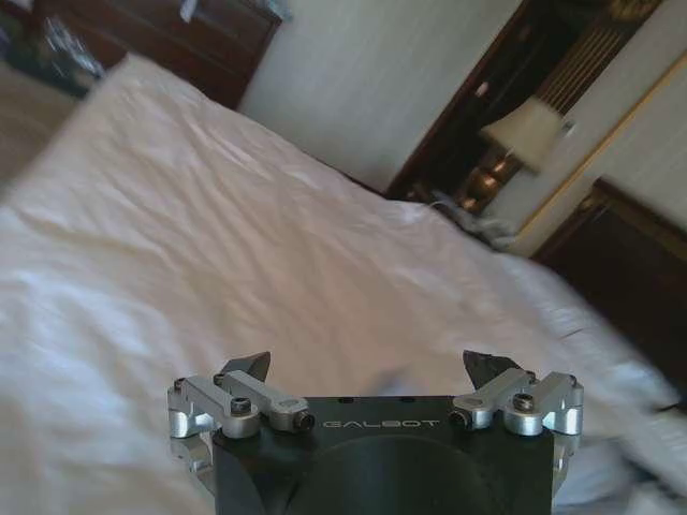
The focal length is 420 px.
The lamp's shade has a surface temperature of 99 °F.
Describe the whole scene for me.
A tilted, slightly blurry view of a bedroom, mostly filled by a bed with rumpled white bedding. A lamp stands past the far side of the bed near dark wood furniture, with a dark headboard on the right and a dark wooden cabinet at the top left. A black and silver gripper is at the bottom edge.
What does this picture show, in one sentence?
A robot gripper in front of a large bed with wrinkled white covers in a room with dark wood furniture.
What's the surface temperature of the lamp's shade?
The lamp's shade is at 99 °F.
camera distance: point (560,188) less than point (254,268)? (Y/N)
N
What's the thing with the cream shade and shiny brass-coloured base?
A lamp
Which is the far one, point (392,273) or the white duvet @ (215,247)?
Point (392,273), by depth.
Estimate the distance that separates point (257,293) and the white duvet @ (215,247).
~117 mm
